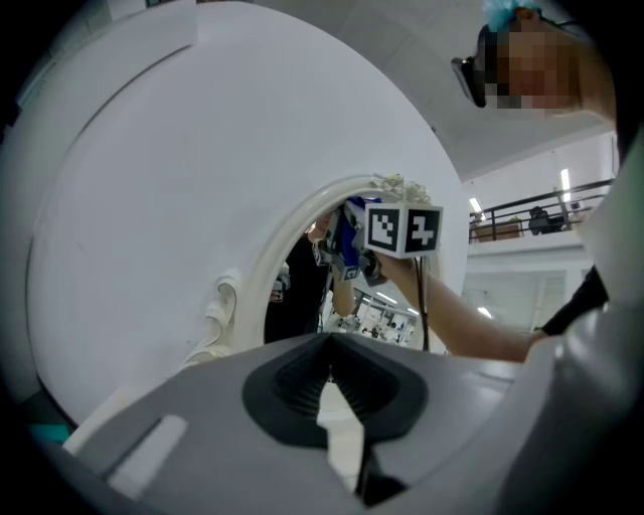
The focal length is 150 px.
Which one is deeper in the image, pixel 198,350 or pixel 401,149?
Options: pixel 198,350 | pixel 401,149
pixel 401,149

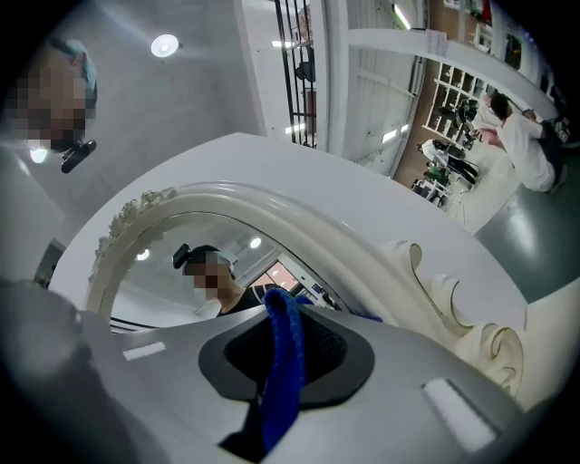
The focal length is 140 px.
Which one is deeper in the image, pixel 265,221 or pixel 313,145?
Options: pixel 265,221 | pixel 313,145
pixel 313,145

